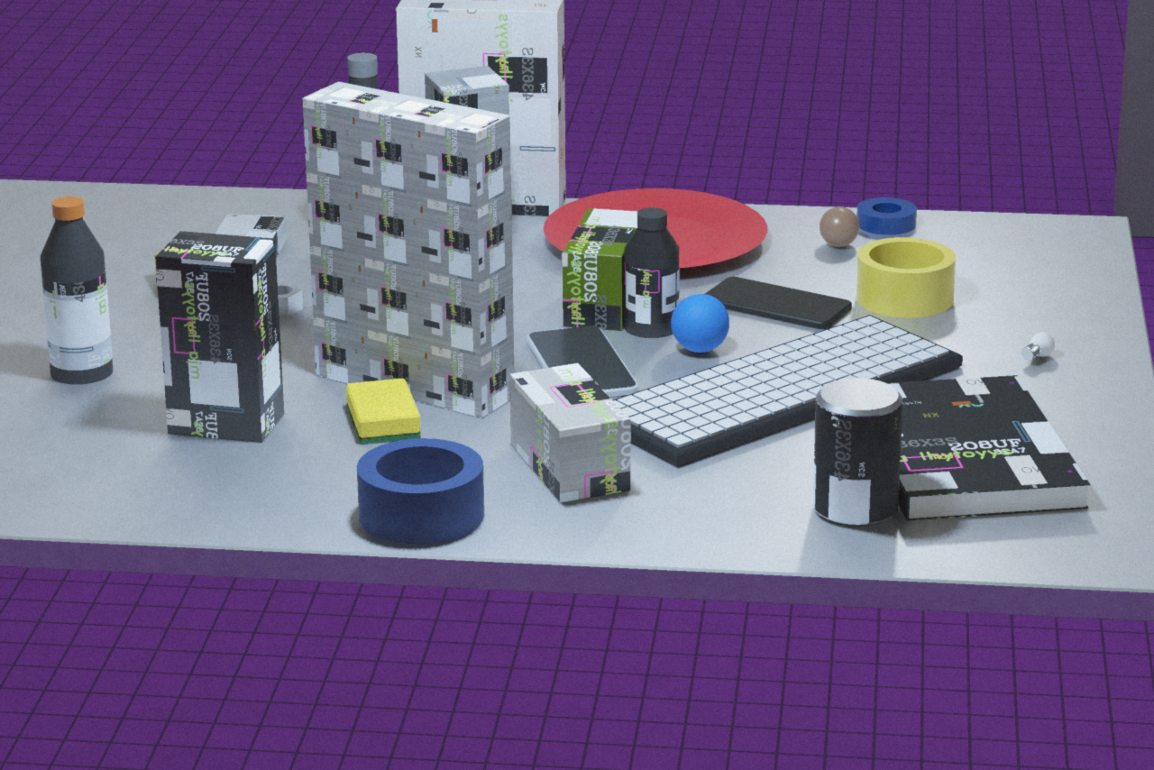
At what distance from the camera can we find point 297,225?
315.3cm

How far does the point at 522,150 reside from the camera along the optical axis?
314.6cm

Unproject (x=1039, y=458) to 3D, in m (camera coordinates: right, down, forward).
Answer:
(0.408, 0.065, 2.550)

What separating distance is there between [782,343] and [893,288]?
0.156 meters

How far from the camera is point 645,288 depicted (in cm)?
284.1

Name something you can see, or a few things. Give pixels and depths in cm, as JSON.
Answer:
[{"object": "ball", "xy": [839, 226], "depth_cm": 305.8}, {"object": "bulb", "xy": [1039, 346], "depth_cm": 279.5}]

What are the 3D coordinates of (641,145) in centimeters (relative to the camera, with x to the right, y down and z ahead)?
(12.3, -45.8, 553.8)

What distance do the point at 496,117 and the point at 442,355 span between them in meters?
0.233

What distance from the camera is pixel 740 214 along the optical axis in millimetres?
3137

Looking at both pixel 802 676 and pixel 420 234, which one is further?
pixel 802 676

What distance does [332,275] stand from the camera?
8.947ft

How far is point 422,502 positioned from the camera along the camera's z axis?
2.444 m

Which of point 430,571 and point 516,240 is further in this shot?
point 516,240

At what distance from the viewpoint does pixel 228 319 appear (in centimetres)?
260.2

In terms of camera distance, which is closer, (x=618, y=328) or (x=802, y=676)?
(x=618, y=328)

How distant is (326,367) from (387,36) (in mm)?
3500

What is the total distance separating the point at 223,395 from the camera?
2.635 m

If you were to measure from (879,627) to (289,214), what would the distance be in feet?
3.496
